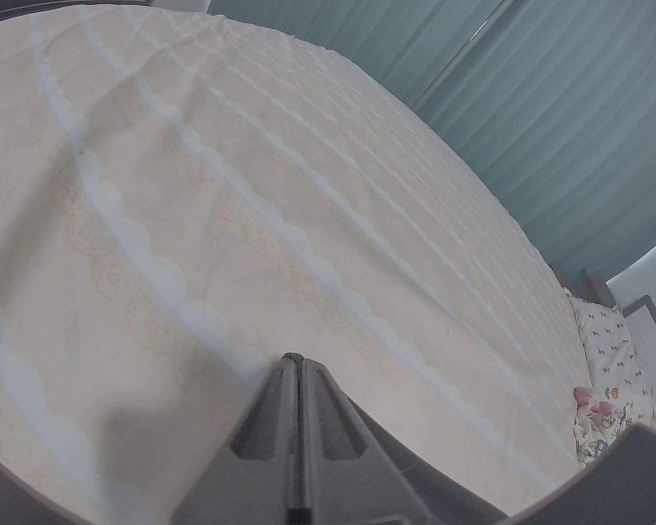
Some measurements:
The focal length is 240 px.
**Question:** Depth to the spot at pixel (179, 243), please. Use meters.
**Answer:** 0.112

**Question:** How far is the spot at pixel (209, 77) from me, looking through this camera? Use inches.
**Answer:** 8.2

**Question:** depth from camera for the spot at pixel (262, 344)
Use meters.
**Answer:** 0.114

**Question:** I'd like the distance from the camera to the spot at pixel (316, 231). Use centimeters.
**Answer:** 17.5

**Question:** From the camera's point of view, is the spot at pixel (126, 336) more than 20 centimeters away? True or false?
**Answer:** False.

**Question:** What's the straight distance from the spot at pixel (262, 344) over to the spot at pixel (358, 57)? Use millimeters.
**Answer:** 1535

